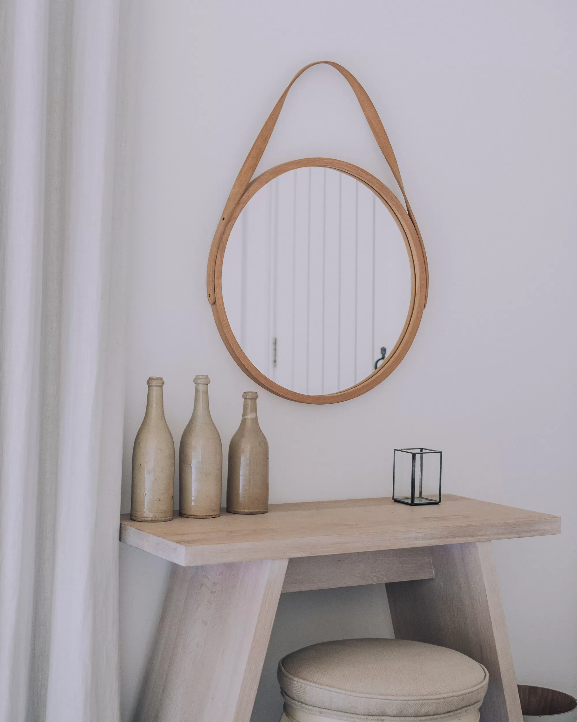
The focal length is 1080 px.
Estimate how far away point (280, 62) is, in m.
2.21
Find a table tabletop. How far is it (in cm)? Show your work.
Location: (329, 530)
Opposite edges: (120, 537), (557, 519)
Size in the image = √((557 - 120)² + (537 - 519)²) = 437 px
Actual size ≈ 77.3 cm
Depth = focal length × actual size / size in the image = 1080 × 77.3 / 437 = 191.0 cm
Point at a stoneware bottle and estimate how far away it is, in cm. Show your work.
Location: (153, 461)
Opposite edges: (151, 520), (156, 376)
Size in the image = √((156 - 151)² + (520 - 376)²) = 144 px
Actual size ≈ 25.8 cm
Depth = focal length × actual size / size in the image = 1080 × 25.8 / 144 = 193.5 cm
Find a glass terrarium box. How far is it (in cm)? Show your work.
Location: (417, 476)
Opposite edges: (416, 505), (417, 448)
Size in the image = √((417 - 416)² + (505 - 448)²) = 57 px
Actual size ≈ 12.0 cm
Depth = focal length × actual size / size in the image = 1080 × 12.0 / 57 = 227.4 cm
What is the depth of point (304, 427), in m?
2.22
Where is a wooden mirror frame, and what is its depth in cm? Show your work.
Location: (356, 173)
Opposite edges: (319, 401), (324, 63)
Size in the image = √((324 - 319)² + (401 - 63)²) = 338 px
Actual size ≈ 69.4 cm
Depth = focal length × actual size / size in the image = 1080 × 69.4 / 338 = 221.8 cm
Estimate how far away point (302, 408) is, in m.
2.22
